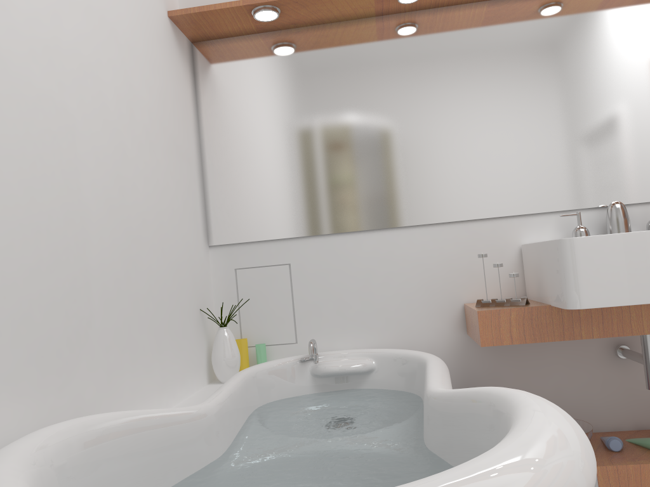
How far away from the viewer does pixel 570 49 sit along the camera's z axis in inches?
88.5

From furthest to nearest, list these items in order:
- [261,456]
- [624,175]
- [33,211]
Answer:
[624,175] > [261,456] > [33,211]

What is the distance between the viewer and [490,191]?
7.43 ft

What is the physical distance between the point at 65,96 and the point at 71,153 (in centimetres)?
14

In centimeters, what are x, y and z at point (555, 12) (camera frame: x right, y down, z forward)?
(92, -93, 226)

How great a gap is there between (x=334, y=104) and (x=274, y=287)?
81 centimetres

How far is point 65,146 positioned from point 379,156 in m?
1.28

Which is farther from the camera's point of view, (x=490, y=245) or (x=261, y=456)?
(x=490, y=245)

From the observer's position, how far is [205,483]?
130cm

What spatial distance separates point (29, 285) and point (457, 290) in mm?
1591

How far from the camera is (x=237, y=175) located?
239cm

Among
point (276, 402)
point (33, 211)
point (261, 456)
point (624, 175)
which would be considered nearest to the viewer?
point (33, 211)

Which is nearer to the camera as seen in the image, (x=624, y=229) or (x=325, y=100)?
(x=624, y=229)

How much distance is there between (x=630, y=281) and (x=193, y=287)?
1.50 m

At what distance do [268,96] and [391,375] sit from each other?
125 centimetres

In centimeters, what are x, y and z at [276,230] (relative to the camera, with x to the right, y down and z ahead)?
(-20, -5, 236)

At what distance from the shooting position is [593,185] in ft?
7.28

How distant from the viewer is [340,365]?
6.95 feet

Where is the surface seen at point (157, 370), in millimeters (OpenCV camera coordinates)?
(-528, 402, 1776)

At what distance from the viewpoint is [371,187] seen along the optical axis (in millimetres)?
2321

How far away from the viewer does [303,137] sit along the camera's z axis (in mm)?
2363

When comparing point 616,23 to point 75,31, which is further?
point 616,23

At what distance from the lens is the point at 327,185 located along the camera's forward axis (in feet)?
7.69
